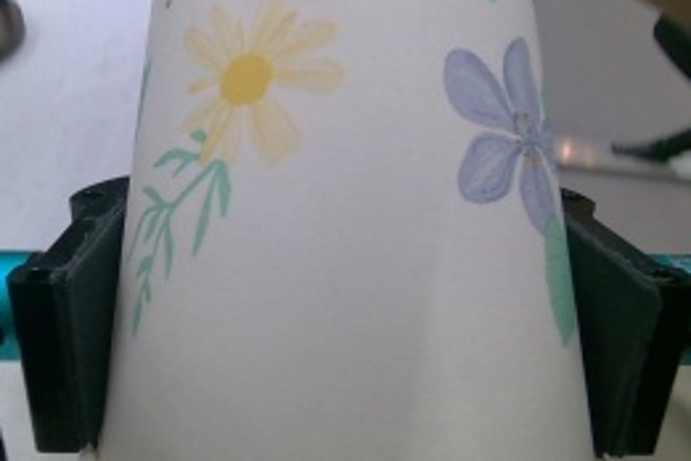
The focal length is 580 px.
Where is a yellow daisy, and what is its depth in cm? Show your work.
Pixel: (247, 80)
Opposite edges: (206, 73), (341, 77)
Apparent size = √((341 − 206)² + (77 − 73)²) = 135 px
Real size ≈ 1.6 cm
Depth = focal length × real size ÷ apparent size = 580 × 1.6 ÷ 135 = 6.9 cm
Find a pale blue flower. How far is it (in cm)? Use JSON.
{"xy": [504, 133], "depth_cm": 6.8}
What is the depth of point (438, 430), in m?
0.058
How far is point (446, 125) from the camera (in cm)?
6.5
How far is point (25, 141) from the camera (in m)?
0.304
